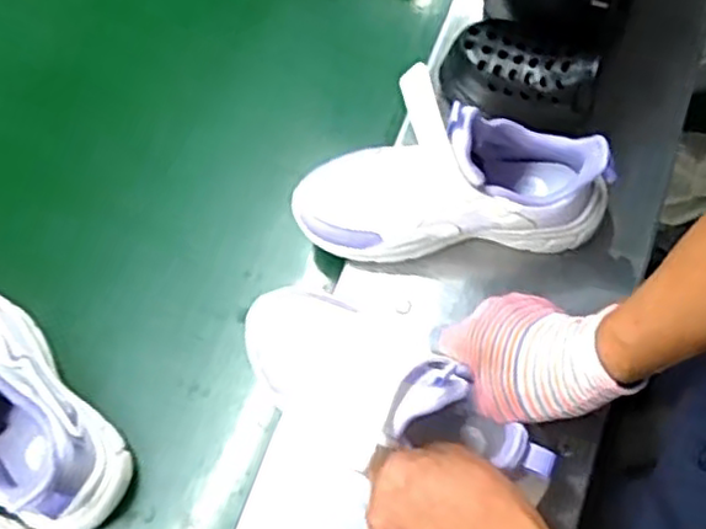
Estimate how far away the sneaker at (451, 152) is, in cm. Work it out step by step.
Opposite edges: (294, 189), (609, 189)
Actual span across the view ≈ 23.6 cm
Span in pixels = 609 - 294 = 315 px
Focal length ≈ 790 px
Distance from the camera = focal length × actual span / span in pixels = 790 × 23.6 / 315 = 59.2 cm
